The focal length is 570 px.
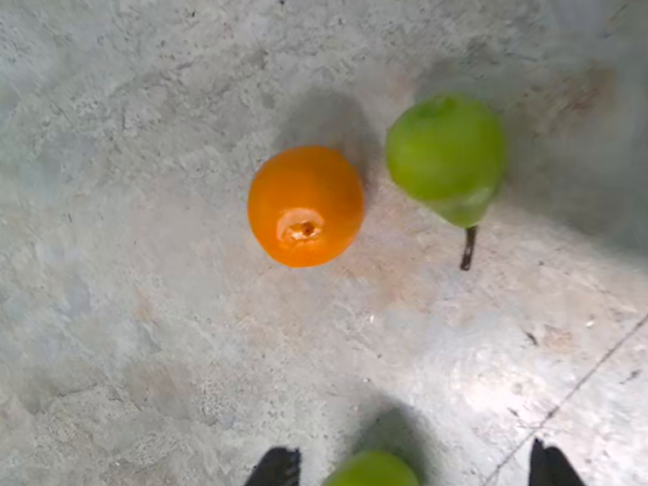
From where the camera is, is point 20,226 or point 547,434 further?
point 20,226

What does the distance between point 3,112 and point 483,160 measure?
0.21 meters

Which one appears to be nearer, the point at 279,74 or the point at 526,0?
the point at 526,0

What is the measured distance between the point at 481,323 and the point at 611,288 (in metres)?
0.04

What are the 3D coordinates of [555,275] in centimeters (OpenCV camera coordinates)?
(6.2, 0.8, 14.9)

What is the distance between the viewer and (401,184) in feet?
0.46

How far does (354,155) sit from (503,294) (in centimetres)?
5.8

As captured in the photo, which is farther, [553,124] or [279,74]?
[279,74]

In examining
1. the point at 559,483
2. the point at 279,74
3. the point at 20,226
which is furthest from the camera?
the point at 20,226

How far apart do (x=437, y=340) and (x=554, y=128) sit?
0.07 m

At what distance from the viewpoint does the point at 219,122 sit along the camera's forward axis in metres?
0.20

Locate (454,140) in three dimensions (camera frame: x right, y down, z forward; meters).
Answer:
(0.031, -0.023, 0.130)

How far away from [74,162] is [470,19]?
0.549 ft

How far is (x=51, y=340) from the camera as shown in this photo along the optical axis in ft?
0.88

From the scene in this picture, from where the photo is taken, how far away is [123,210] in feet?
0.76

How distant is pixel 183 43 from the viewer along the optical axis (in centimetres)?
20.1

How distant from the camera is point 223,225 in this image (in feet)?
0.68

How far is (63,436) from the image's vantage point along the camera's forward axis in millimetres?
274

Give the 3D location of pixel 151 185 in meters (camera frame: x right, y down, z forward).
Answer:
(-0.061, -0.021, 0.221)

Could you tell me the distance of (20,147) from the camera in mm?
257

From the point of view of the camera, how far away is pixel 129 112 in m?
0.22

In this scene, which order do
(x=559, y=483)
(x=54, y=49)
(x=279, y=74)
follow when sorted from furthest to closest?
1. (x=54, y=49)
2. (x=279, y=74)
3. (x=559, y=483)

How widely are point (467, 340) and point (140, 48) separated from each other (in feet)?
0.49
